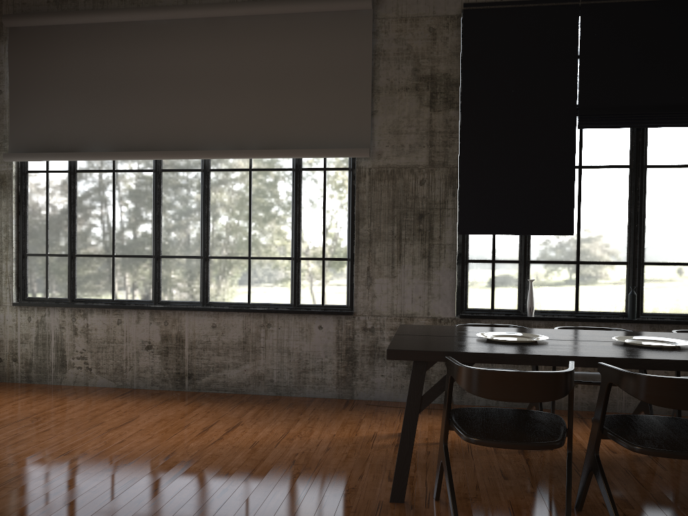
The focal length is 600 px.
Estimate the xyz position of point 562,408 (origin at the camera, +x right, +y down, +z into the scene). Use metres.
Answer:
(2.36, 1.42, 6.45)

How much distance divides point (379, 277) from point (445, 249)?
0.80 metres

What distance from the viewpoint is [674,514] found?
3756 mm

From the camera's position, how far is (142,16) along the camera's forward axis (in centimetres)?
691

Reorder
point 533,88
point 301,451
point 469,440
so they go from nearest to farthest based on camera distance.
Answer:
point 469,440
point 301,451
point 533,88

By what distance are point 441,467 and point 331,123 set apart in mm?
4210

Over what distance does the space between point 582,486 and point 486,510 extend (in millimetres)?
617

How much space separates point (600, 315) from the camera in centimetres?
644

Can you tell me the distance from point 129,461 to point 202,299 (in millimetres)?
2761

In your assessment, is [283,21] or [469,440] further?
[283,21]

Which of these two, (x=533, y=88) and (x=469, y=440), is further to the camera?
(x=533, y=88)

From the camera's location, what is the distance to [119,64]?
23.2 ft

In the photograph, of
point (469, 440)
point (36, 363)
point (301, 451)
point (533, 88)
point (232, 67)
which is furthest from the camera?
point (36, 363)

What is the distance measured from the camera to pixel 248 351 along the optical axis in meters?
6.96

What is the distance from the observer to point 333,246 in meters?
6.88

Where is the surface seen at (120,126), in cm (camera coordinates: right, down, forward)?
(-266, -179, 710)

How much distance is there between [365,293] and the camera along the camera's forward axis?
6.74 metres

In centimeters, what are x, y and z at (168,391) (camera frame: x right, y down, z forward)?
(-208, 135, 707)

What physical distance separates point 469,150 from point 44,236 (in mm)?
5260

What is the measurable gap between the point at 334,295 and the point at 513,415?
11.1 ft

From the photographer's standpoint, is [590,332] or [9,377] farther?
[9,377]

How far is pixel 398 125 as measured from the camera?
664 cm

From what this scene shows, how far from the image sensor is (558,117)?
6.40m
